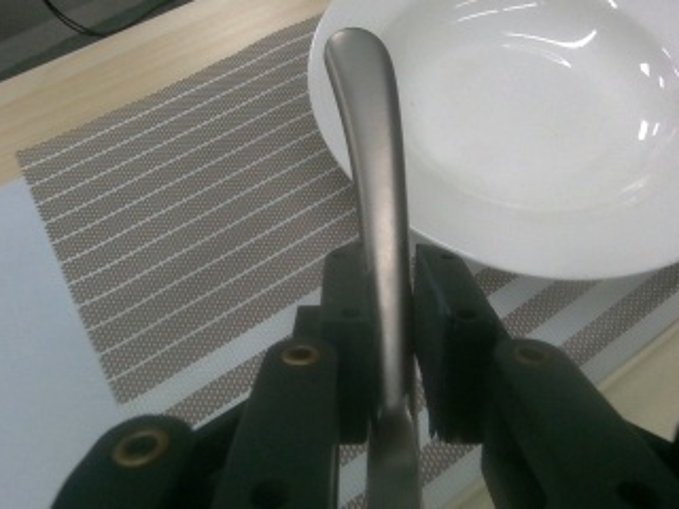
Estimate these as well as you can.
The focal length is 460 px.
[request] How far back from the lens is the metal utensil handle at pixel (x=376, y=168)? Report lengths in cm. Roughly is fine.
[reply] 10 centimetres
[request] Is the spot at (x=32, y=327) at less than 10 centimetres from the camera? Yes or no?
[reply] no
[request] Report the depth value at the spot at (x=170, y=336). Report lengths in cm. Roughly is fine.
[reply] 20 centimetres
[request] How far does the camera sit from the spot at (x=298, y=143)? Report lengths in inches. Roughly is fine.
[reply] 9 inches
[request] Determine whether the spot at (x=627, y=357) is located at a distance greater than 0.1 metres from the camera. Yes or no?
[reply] yes
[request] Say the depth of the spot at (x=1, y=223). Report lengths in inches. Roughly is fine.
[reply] 9 inches
